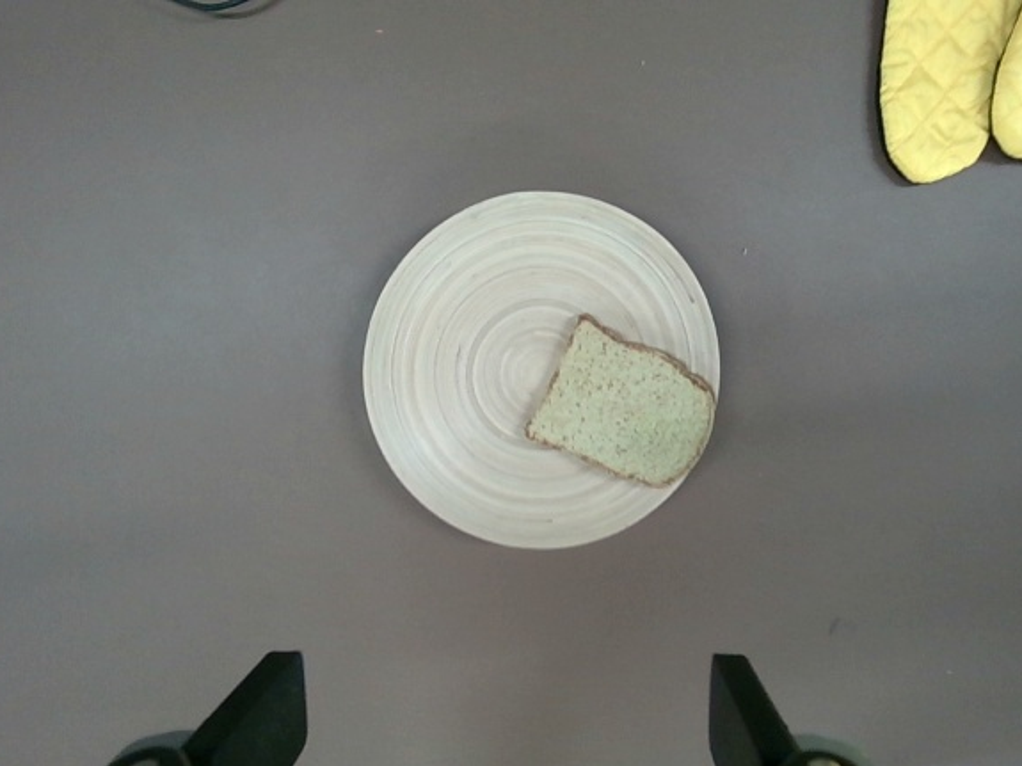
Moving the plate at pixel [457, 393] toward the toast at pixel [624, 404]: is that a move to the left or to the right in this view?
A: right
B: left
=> A
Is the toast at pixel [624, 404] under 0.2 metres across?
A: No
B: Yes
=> B
